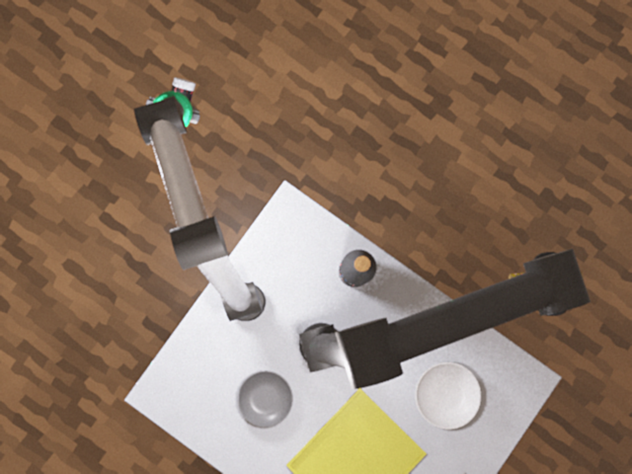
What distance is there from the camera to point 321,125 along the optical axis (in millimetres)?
2639

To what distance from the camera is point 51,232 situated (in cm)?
259.9

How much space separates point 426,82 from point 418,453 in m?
1.440

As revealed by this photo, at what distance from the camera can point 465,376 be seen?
1.698 meters

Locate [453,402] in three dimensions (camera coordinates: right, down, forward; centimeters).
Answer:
(32.1, 38.5, 170.6)

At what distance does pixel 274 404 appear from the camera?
1.704 m

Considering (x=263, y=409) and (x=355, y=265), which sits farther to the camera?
(x=263, y=409)

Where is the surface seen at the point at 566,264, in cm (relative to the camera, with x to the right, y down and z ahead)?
(37.4, 4.1, 109.4)

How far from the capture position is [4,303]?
8.444ft

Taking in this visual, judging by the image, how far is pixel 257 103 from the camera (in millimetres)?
2646

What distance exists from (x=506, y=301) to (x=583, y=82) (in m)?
1.842

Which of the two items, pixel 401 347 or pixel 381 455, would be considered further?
pixel 381 455

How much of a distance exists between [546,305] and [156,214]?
1.768 meters

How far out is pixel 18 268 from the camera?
258.6cm

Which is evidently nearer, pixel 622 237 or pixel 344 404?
pixel 344 404

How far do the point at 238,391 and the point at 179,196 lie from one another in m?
0.632

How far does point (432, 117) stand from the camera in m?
2.643

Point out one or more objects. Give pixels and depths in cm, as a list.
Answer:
- tray (357, 443): 169.7 cm
